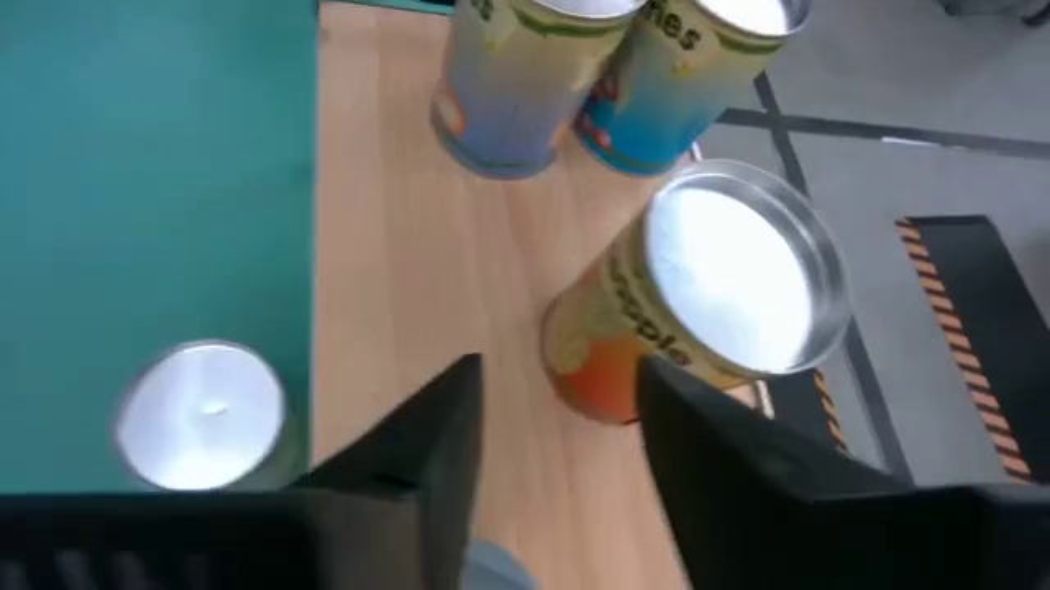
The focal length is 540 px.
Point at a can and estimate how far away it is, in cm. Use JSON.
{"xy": [709, 292], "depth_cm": 15.0}
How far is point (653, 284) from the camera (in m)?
0.147
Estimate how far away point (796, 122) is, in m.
1.835
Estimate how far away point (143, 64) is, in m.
0.388
